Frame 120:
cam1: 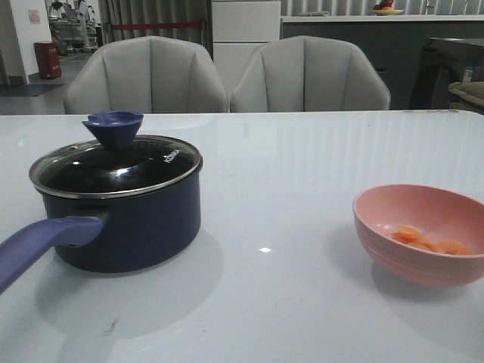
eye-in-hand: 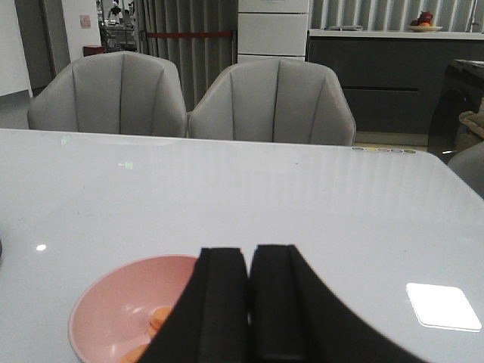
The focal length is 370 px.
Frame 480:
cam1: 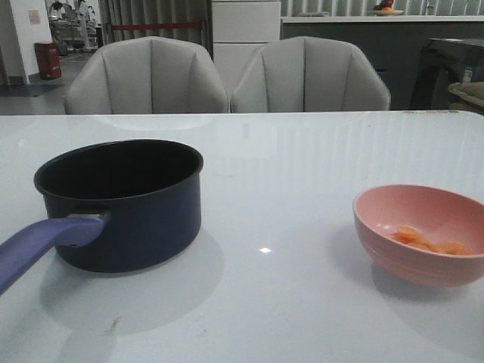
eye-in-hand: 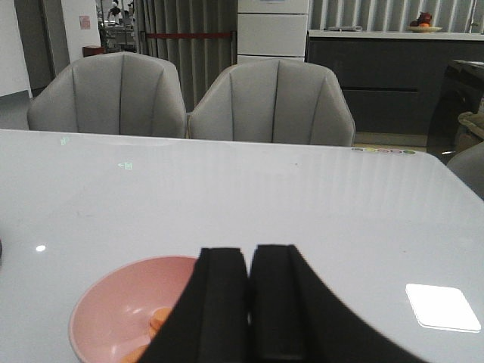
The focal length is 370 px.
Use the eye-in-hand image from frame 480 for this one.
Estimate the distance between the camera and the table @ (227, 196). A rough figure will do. 64 cm
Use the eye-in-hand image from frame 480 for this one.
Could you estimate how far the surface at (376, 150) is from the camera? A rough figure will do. 87 cm
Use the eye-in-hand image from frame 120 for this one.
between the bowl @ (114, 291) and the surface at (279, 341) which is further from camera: The bowl @ (114, 291)
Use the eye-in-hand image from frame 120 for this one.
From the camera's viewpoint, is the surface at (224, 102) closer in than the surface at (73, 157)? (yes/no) No
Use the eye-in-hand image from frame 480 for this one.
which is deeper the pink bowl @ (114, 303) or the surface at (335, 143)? The surface at (335, 143)
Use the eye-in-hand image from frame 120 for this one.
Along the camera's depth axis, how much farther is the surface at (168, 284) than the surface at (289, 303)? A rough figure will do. 31 cm
